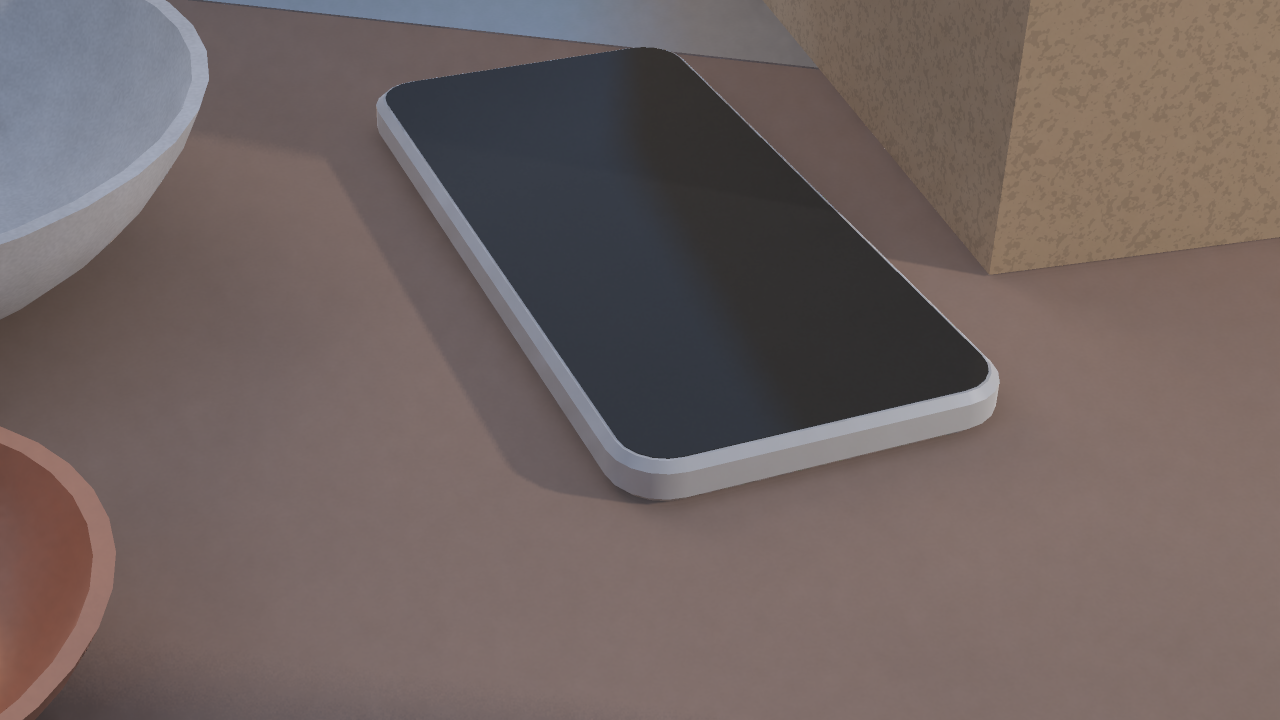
Input: How far is the phone seen at (678, 274) located from the surface at (380, 67)? I need it in inches. Reply in plain English.
Output: The segment joining the phone seen at (678, 274) and the surface at (380, 67) has a length of 4.8 inches.
Input: Tell me the distance from the camera to the surface at (859, 66). I need it in inches. Reply in plain English.
Output: The distance from the camera to the surface at (859, 66) is 16.1 inches.
Input: Answer this for the image: the surface at (199, 24) closer to the camera than the phone seen at (678, 274)?
Output: no
